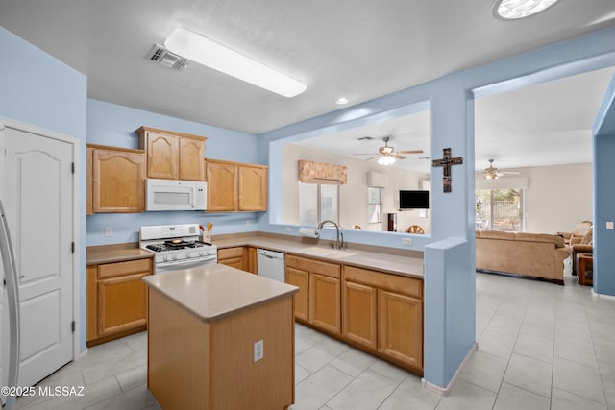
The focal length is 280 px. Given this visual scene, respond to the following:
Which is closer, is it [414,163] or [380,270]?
[380,270]

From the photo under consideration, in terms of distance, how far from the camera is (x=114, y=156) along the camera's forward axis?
308cm

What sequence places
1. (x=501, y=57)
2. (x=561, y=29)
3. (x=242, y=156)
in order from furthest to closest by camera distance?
(x=242, y=156) > (x=501, y=57) > (x=561, y=29)

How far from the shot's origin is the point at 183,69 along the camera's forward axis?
99.5 inches

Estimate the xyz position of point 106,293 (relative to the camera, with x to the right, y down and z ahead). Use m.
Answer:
(-1.97, 0.87, 2.78)

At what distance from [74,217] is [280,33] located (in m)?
2.34

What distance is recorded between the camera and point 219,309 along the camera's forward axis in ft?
4.75

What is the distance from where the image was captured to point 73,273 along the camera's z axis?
98.3 inches

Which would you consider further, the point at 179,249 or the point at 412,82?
the point at 179,249

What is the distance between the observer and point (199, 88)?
2.94 meters

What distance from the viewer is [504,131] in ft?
15.1

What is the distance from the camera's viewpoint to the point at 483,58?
2289 millimetres

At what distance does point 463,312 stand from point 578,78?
8.41ft

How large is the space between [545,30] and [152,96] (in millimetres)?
3533

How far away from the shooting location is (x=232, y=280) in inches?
78.1

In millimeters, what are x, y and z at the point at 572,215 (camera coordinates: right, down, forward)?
(7676, 306, 8219)

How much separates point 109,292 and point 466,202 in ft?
11.4

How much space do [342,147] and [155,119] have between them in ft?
11.5

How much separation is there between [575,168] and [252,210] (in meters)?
9.48

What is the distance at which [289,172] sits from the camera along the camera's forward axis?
549cm

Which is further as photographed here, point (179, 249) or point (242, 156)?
point (242, 156)

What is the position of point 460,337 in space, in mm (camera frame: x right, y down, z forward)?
(1283, 1110, 2373)

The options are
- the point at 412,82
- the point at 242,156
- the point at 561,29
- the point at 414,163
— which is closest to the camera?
the point at 561,29
